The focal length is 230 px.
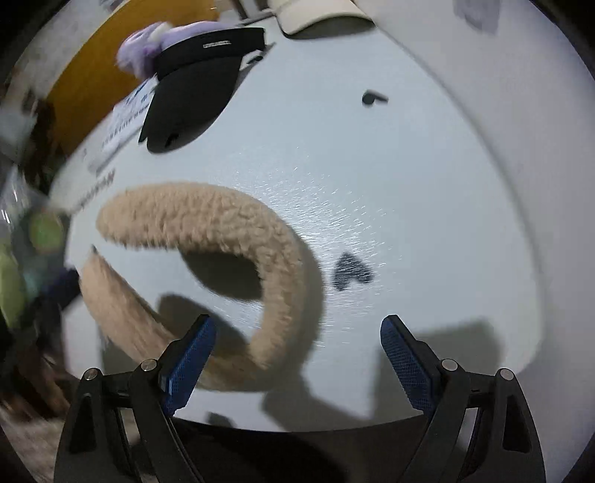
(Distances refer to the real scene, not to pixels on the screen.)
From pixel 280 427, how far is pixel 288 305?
109 millimetres

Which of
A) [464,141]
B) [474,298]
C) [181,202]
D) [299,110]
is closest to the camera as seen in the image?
[181,202]

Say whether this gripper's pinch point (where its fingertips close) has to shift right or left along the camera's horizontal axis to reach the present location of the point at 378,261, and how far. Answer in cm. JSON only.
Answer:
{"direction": "right", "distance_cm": 5.3}

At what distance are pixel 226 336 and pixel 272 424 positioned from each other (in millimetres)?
83

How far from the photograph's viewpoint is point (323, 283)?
6.46 inches

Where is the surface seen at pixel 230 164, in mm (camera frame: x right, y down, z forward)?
(-75, -95, 216)

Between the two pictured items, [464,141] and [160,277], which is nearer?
[464,141]

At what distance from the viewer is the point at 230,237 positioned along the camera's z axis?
115 mm

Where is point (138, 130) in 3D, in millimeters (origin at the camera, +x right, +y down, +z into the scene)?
(-317, -244, 311)

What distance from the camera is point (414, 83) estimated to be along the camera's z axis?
0.602 ft

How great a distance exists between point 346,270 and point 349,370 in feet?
0.235

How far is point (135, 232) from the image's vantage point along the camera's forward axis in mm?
105

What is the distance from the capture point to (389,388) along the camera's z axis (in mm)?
133

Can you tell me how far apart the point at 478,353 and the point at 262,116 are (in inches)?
11.98

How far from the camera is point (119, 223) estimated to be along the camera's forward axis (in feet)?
0.342

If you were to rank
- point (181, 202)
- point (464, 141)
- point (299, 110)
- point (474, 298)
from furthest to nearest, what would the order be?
point (299, 110) > point (464, 141) > point (474, 298) > point (181, 202)

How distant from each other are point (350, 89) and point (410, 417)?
0.311m

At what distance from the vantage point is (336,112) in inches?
7.78

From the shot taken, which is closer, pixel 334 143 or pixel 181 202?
pixel 181 202

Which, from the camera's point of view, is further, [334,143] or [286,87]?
[286,87]

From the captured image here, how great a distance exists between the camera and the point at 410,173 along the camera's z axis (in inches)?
6.47

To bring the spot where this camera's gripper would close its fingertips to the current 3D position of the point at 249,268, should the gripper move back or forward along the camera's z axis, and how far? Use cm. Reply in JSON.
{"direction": "forward", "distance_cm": 5.5}

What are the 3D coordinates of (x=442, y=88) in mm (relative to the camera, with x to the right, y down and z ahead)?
(161, -193, 174)

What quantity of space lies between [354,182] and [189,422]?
0.271 m

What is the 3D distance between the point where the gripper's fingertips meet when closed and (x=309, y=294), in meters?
0.038

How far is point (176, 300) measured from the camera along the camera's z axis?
0.652 feet

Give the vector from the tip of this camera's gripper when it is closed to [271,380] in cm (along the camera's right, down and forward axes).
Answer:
(-2.5, 5.9, 2.7)
